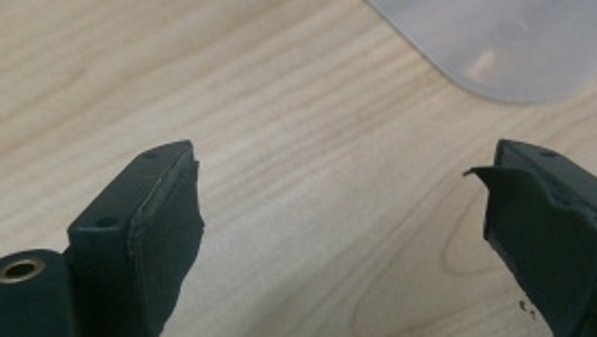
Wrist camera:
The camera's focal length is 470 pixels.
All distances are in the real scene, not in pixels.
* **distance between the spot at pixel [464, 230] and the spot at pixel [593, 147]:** 49 millimetres.
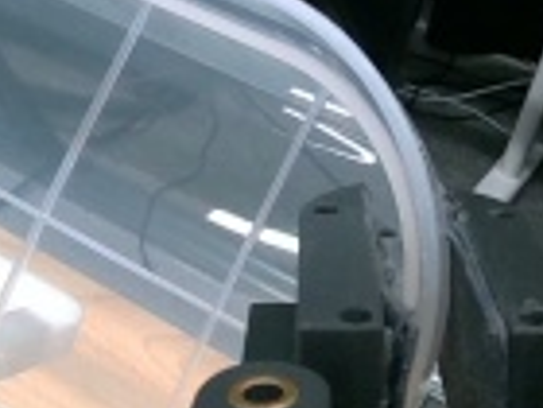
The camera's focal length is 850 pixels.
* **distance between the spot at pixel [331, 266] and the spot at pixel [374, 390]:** 16 millimetres.
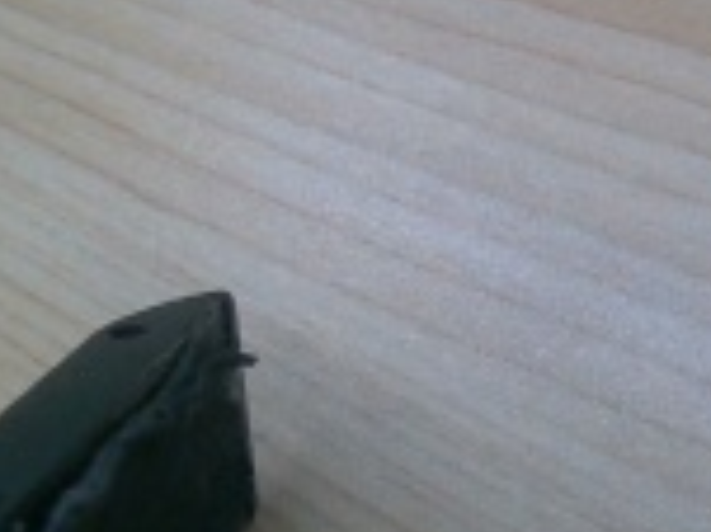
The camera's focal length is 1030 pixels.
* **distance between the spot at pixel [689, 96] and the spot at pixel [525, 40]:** 23 millimetres.
